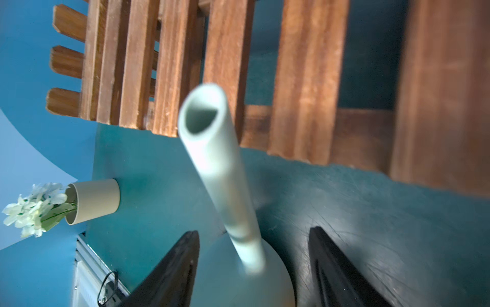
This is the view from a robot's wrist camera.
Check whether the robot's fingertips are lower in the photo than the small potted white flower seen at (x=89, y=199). yes
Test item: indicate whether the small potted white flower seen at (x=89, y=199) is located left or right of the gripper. left
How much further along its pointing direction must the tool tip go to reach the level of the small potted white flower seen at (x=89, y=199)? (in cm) approx. 21.5cm
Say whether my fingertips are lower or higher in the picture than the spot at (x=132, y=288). higher
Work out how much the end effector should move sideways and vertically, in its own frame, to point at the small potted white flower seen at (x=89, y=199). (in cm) left: 34.0cm; down: 17.4cm
